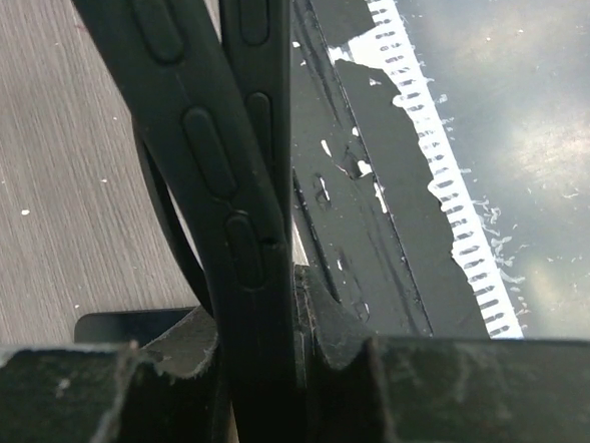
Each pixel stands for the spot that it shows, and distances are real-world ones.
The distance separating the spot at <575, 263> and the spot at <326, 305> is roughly 12.9 inches.
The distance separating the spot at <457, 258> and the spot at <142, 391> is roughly 13.2 inches.
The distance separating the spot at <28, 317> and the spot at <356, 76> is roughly 12.2 inches.
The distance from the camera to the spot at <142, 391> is 1.4 inches.
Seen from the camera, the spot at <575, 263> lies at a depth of 13.8 inches.
